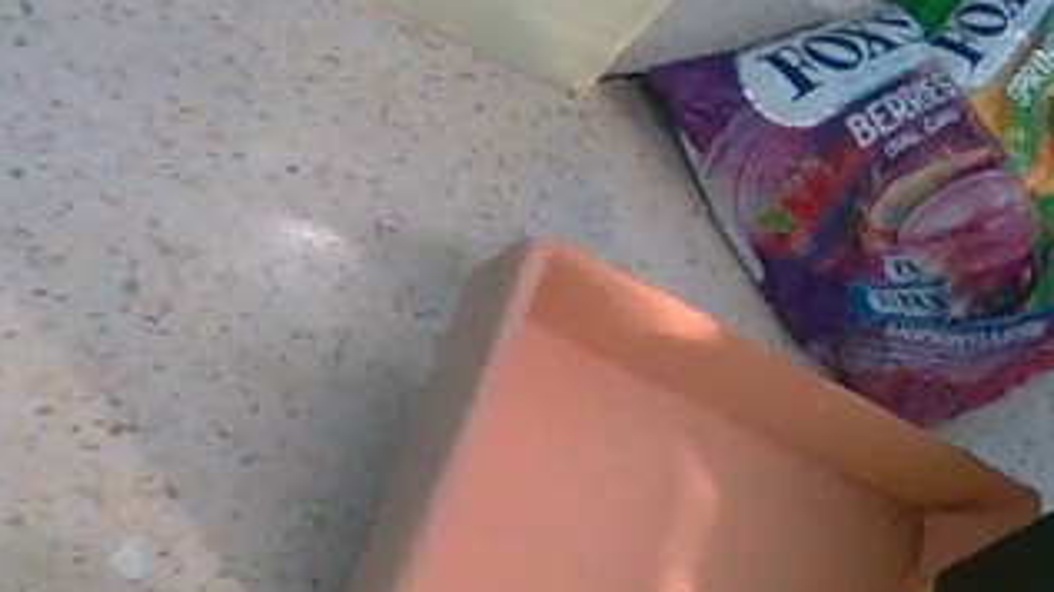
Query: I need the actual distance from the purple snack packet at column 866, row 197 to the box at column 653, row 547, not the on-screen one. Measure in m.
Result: Roughly 0.171 m in a straight line.
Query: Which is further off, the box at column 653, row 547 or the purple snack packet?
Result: The purple snack packet lies farther out.
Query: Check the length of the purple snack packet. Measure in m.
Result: 0.132 m or so.
